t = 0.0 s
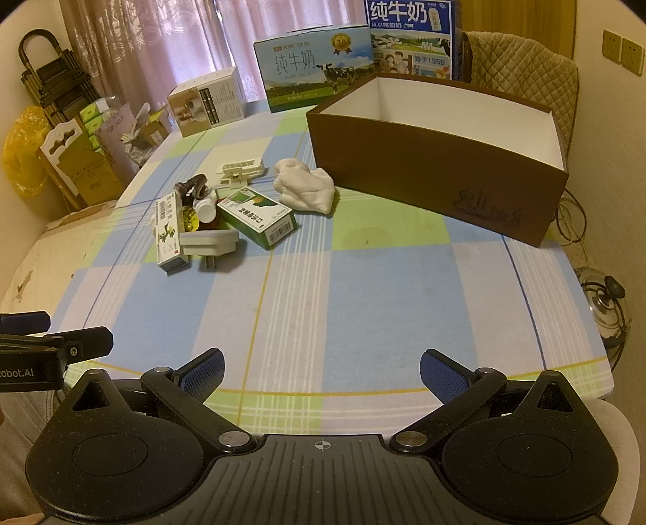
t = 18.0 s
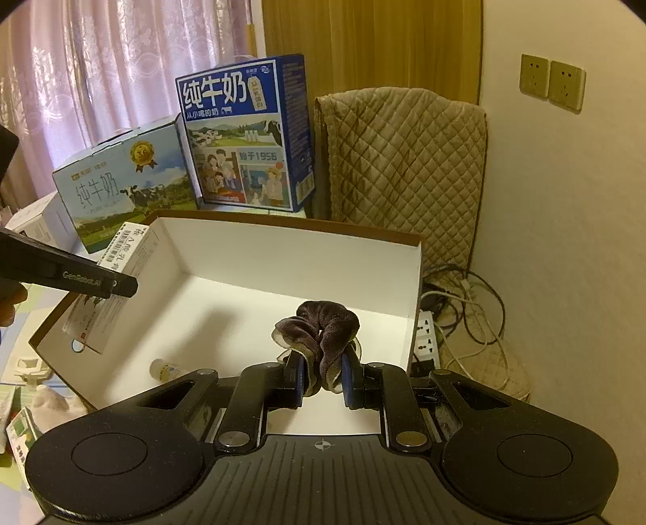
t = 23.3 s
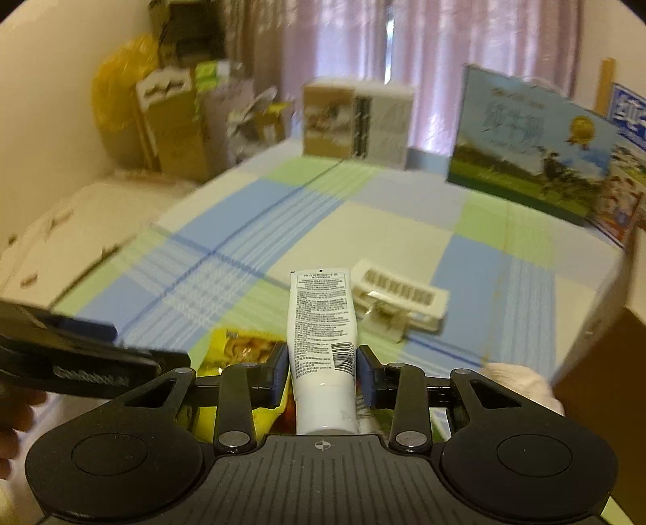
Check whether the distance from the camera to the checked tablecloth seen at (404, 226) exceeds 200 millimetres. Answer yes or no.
Yes
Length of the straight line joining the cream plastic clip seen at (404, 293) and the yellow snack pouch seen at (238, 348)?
130 millimetres
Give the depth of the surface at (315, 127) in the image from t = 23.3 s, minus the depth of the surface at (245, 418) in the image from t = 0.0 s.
206 millimetres
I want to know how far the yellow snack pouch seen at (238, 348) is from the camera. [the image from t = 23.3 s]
202 millimetres
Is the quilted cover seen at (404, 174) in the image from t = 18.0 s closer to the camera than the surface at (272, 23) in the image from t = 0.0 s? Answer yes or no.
Yes
